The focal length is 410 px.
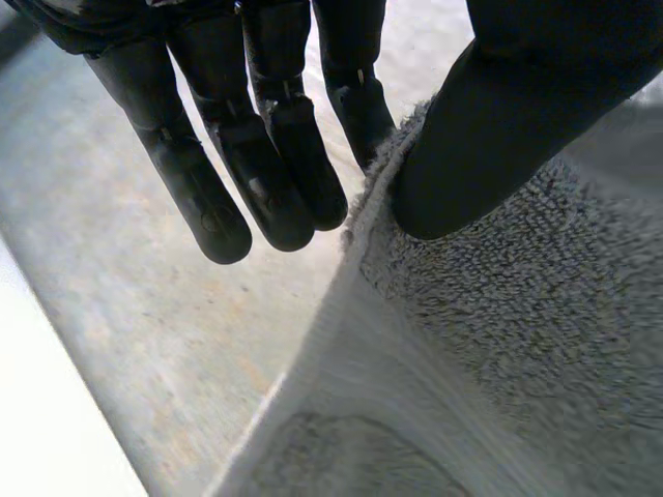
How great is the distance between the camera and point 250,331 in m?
0.621

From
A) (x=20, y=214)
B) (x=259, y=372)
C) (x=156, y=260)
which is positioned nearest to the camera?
(x=259, y=372)

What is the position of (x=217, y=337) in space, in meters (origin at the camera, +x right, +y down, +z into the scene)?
(-0.180, 0.133, 0.634)

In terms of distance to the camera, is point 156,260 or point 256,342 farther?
point 156,260

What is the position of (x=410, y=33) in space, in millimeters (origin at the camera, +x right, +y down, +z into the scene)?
(143, -400, 739)

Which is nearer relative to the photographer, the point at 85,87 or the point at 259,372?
the point at 259,372

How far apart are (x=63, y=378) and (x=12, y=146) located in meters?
0.646

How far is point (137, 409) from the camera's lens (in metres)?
0.629

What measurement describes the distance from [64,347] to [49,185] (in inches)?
15.24

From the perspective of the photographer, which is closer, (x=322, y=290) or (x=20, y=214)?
(x=322, y=290)

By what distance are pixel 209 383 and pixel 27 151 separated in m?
0.772

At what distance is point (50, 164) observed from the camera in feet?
2.992

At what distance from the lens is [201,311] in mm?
659

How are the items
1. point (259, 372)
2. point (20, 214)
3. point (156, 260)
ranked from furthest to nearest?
point (20, 214) > point (156, 260) > point (259, 372)

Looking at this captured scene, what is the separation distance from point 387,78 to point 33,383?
77.5 centimetres

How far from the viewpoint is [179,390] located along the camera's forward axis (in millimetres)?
620

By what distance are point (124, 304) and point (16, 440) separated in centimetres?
24.0

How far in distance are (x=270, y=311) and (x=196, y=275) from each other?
0.517 feet

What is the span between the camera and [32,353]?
682 millimetres

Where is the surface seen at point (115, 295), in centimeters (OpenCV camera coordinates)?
(-38.8, 7.8, 72.3)

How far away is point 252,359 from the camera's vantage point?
1.980 ft

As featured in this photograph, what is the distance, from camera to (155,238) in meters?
0.742

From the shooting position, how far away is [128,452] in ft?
1.989
